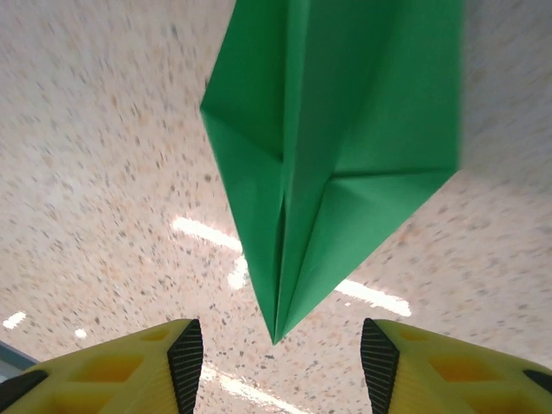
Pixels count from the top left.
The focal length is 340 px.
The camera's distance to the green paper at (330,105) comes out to 13.5 cm.
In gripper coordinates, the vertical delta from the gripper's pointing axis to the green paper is 5.0 cm up.
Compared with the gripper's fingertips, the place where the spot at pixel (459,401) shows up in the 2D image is lower.
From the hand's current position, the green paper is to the right.
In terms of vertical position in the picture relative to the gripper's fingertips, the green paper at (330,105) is further up.
